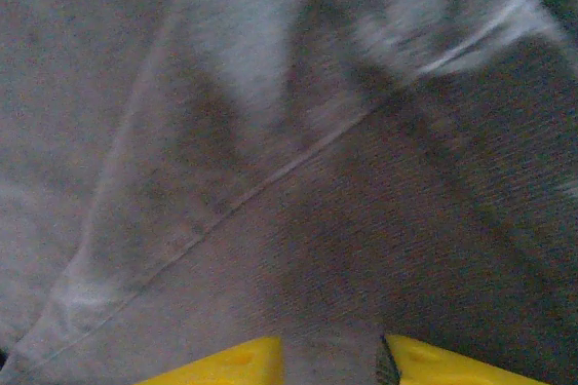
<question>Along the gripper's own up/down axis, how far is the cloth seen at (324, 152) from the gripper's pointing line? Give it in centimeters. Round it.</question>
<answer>up: 4</answer>
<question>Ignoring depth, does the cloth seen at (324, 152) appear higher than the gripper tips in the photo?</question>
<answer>yes</answer>
